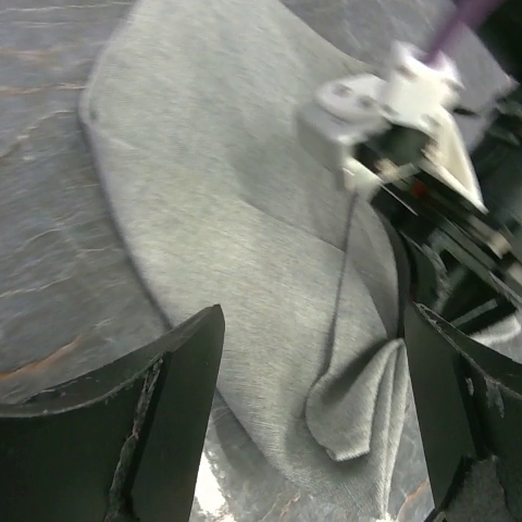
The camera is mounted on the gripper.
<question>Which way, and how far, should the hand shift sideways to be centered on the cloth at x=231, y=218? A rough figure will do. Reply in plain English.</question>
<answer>Estimate: 5 cm left.</answer>
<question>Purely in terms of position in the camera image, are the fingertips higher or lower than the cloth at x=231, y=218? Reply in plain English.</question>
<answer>In the camera image, the fingertips appear lower than the cloth at x=231, y=218.</answer>
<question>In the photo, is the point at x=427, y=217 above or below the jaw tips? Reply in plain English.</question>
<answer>The point at x=427, y=217 appears above the jaw tips in the photo.</answer>
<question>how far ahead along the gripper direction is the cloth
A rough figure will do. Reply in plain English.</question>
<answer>9 cm ahead.</answer>
